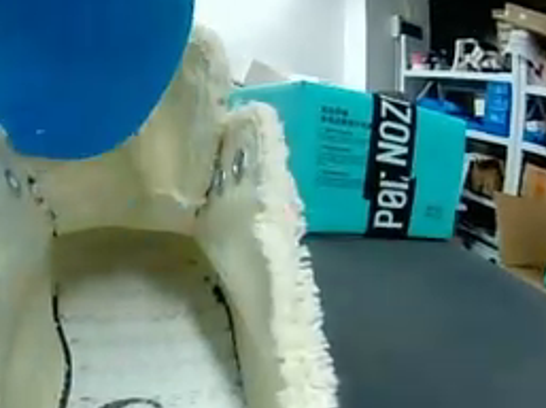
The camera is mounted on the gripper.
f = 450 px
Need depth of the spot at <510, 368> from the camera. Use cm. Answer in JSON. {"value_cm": 22.1}
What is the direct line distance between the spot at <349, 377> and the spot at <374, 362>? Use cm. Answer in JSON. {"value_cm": 2.4}
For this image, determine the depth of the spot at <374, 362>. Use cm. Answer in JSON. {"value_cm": 20.6}
